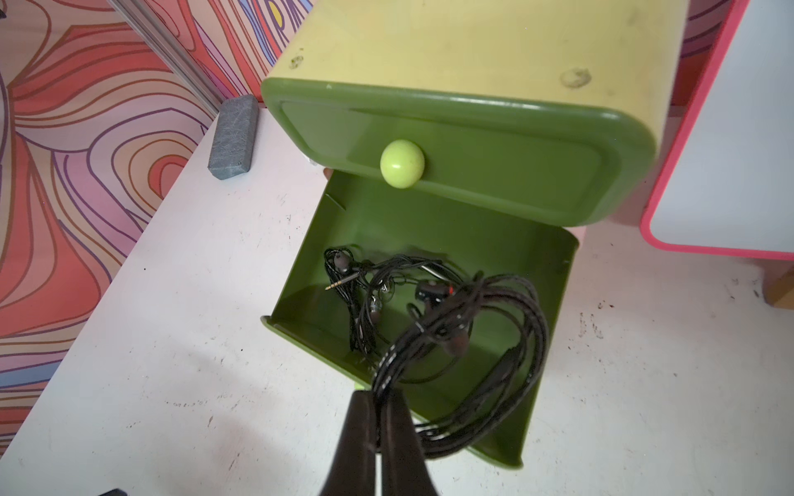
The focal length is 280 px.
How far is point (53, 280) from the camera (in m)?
0.46
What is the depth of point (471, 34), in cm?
12.1
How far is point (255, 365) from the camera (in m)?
0.34
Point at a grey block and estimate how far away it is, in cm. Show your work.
Location: (235, 129)
Edges: (227, 178), (240, 96)
Span in the image = √((240 − 227)² + (178 − 96)²) = 83 px
Actual span ≈ 15.9 cm
Distance = focal length × actual span / span in the image = 280 × 15.9 / 83 = 53.6 cm
